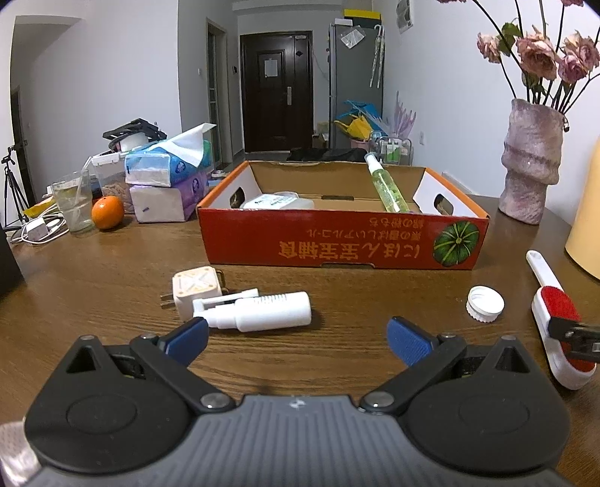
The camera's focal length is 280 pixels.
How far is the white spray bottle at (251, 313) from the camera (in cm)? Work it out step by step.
Physical size ≈ 3.4 cm
Edges: (249, 290), (253, 331)
Apparent size = √((253 - 249)² + (331 - 290)²) = 41 px
Depth = focal length · physical size / apparent size = 280 · 3.4 / 41 = 23.2 cm
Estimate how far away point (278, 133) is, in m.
4.400
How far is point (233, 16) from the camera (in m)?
3.216
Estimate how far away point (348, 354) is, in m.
0.208
